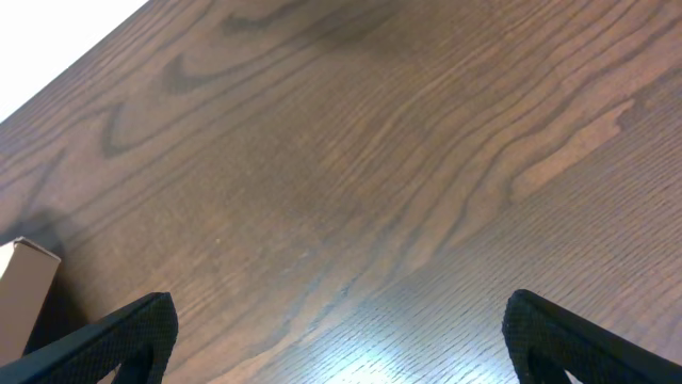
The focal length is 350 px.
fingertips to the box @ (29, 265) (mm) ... 344
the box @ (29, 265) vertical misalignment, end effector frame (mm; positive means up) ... -114
